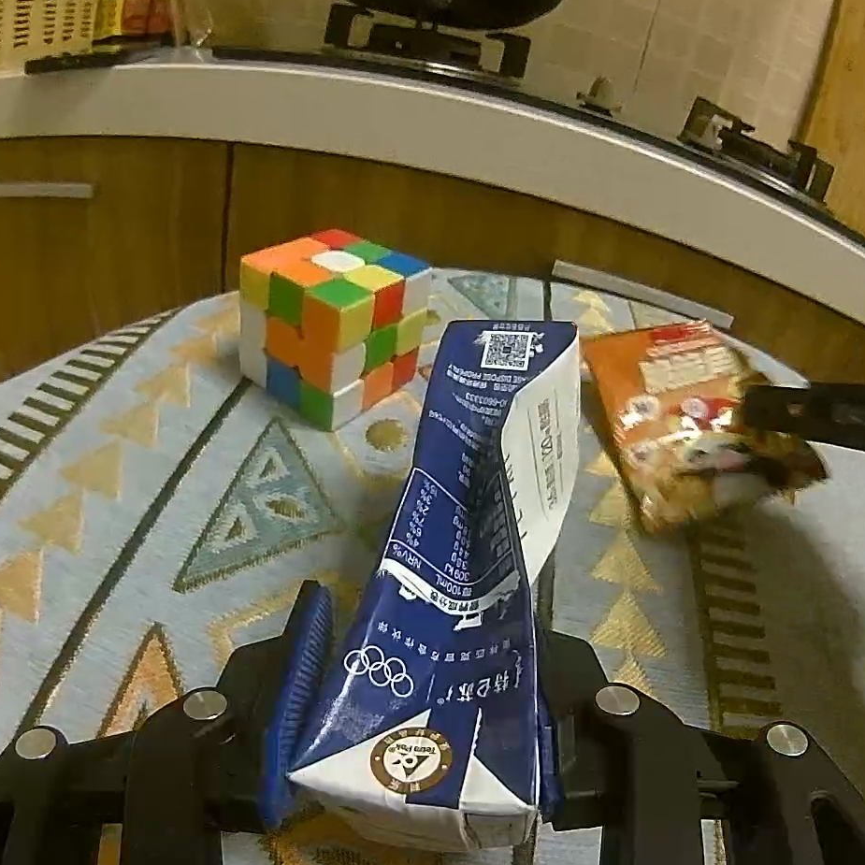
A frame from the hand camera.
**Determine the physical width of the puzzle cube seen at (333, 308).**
approximately 7.5 cm

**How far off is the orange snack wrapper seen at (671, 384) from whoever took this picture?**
approximately 24.1 cm

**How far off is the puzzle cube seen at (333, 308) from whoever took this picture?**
approximately 18.9 cm

